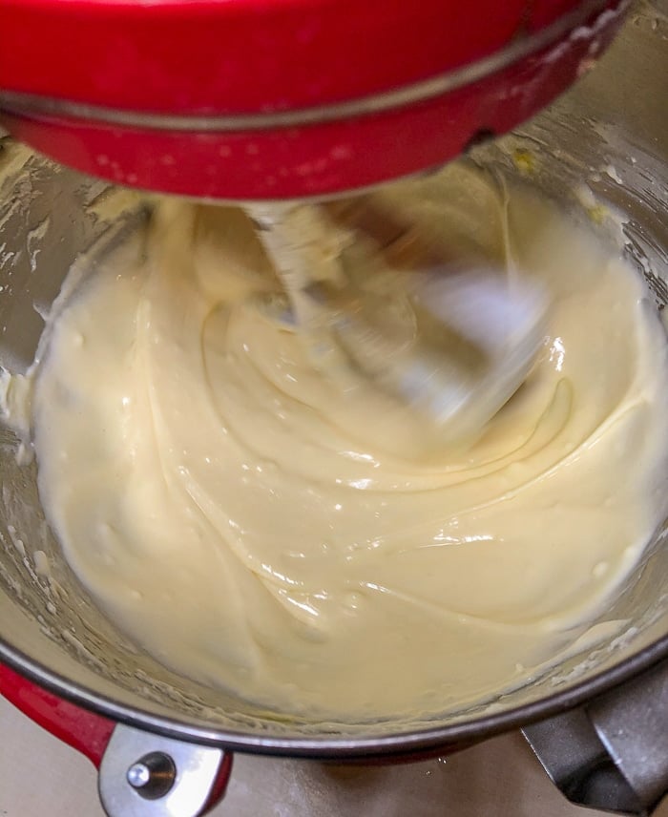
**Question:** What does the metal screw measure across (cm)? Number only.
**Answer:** 1.4

